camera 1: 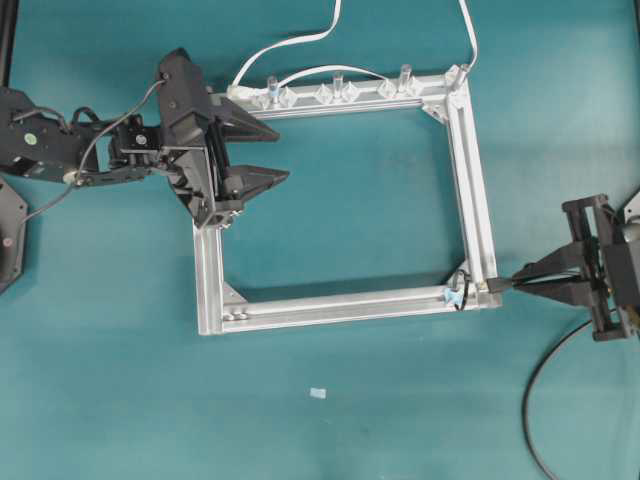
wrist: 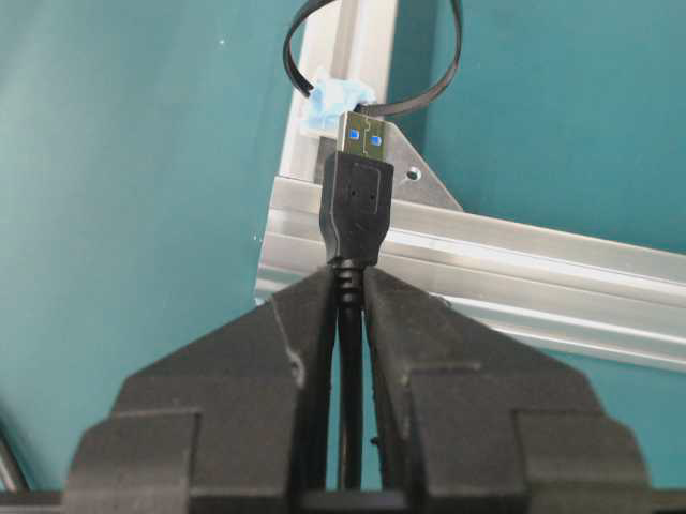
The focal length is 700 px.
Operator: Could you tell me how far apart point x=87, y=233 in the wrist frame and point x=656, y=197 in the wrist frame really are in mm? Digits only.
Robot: 206
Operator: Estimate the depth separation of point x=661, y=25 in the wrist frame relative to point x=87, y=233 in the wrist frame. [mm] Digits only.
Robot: 77
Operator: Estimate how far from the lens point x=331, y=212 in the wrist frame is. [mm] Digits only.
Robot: 142
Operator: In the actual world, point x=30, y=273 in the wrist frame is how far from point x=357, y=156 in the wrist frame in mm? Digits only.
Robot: 120
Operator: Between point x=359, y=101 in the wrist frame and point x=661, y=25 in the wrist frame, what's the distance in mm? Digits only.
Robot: 165
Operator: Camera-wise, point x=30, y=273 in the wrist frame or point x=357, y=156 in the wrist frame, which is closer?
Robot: point x=357, y=156 in the wrist frame
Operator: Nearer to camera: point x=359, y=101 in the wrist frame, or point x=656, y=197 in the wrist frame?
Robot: point x=359, y=101 in the wrist frame
